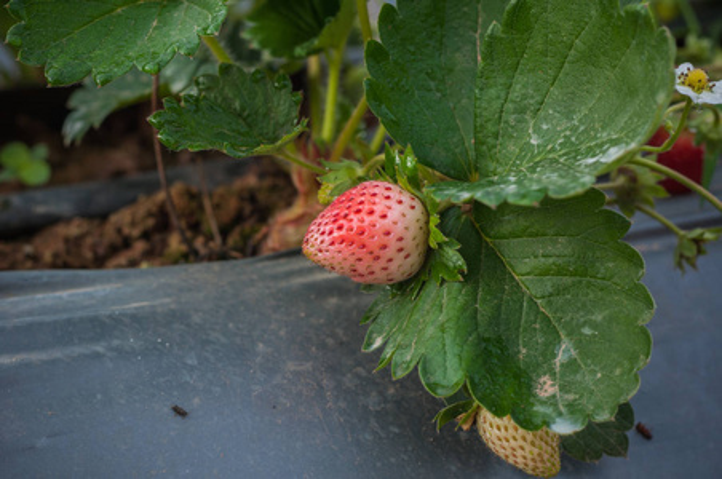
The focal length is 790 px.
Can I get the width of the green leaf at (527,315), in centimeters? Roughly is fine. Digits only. 8
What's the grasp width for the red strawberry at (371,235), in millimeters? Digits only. 29
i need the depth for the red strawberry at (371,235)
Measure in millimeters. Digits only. 221
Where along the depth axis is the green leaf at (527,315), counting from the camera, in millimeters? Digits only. 221
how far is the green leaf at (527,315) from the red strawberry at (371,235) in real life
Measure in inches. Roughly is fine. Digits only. 2
